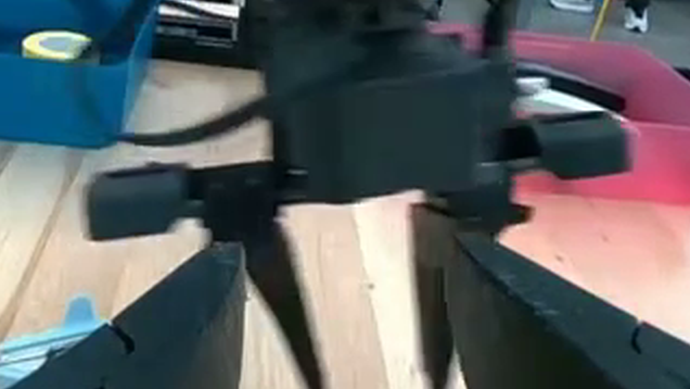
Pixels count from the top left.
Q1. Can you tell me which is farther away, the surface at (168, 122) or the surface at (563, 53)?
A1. The surface at (563, 53).

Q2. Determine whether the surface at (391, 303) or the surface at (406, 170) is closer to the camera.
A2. The surface at (406, 170).

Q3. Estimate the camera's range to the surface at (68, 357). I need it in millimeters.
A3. About 66 mm.

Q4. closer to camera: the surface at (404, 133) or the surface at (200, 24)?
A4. The surface at (404, 133).

